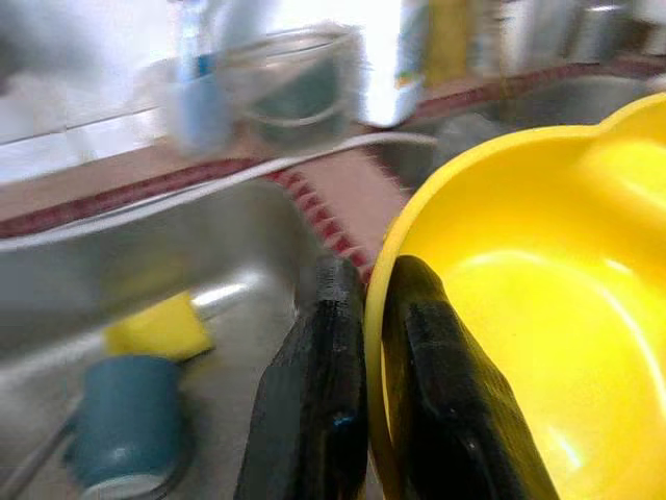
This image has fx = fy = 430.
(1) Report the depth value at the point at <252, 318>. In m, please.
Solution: Approx. 0.46m
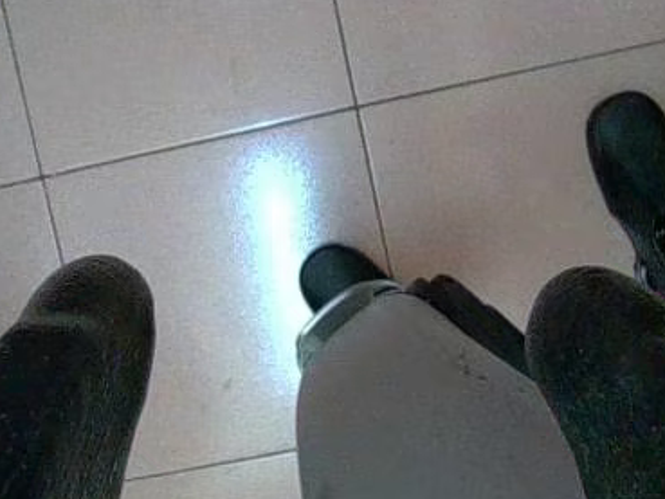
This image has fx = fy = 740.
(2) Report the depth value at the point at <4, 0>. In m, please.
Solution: Approx. 0.62m
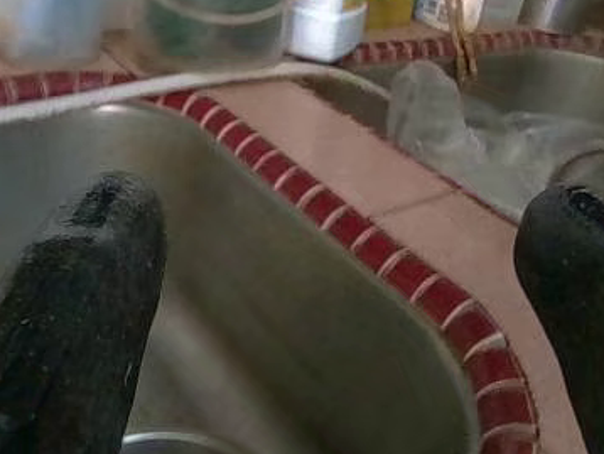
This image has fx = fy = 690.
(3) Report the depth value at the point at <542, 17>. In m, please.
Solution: Approx. 0.68m
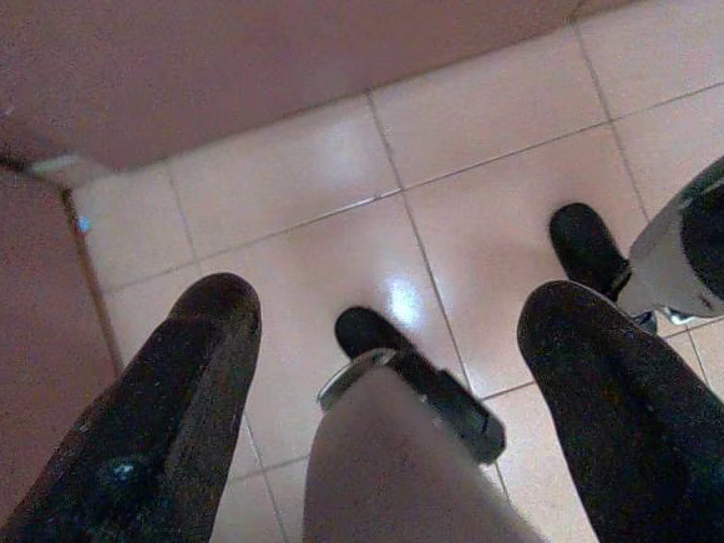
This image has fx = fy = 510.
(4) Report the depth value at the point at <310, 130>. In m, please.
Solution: Approx. 0.64m
